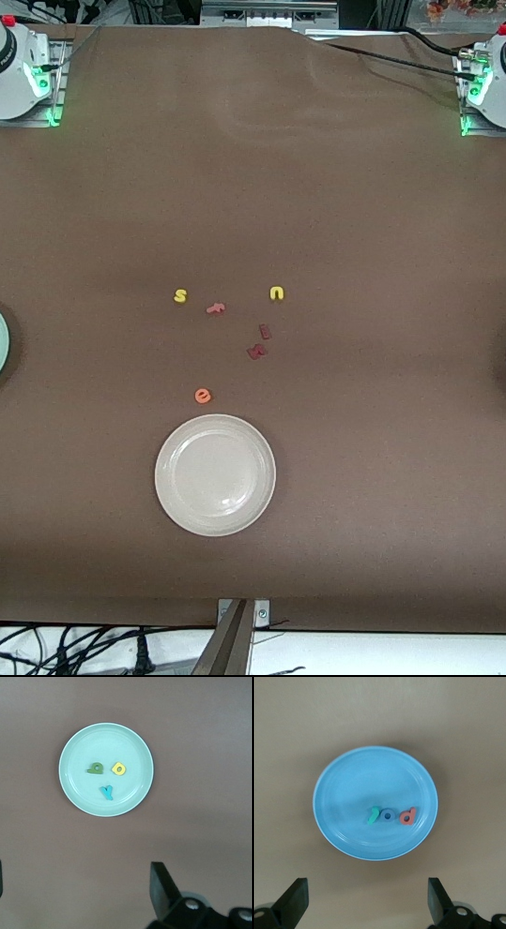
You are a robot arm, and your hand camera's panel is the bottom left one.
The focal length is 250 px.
Work out where to send the fingers, relative to themselves, to reach the green plate located at x=107, y=741. Round it. Answer in a sentence. The hand-frame displacement from the fingertips to the green plate located at x=107, y=741 is 4 centimeters right, 9 centimeters up and 39 centimeters forward.
